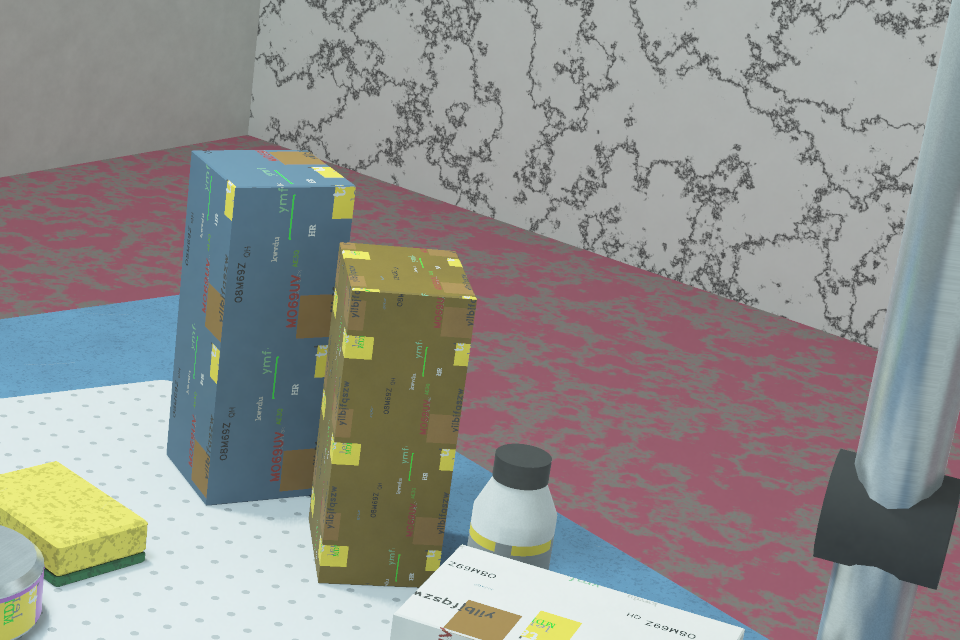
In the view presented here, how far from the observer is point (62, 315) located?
1370 millimetres

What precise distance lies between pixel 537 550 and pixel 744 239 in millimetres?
3462

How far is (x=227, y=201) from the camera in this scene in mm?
1051

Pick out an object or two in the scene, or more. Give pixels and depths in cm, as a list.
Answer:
- box (255, 321): 107.6 cm

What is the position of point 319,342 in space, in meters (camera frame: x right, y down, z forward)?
(-0.095, 0.013, 1.101)

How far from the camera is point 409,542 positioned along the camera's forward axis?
40.71 inches

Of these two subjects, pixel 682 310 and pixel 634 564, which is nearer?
pixel 634 564

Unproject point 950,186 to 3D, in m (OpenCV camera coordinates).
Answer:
(0.194, -0.055, 0.771)

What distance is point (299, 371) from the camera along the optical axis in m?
1.102

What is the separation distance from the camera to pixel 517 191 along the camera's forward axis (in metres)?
4.738

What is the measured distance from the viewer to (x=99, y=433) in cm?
118.3

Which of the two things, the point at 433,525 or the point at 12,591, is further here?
the point at 433,525

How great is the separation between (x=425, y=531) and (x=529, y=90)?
12.105 feet

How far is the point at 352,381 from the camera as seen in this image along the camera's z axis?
0.995 metres

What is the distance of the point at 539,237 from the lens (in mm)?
4696

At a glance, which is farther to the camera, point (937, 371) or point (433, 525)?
point (433, 525)

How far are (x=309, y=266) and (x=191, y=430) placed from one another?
13.0 cm
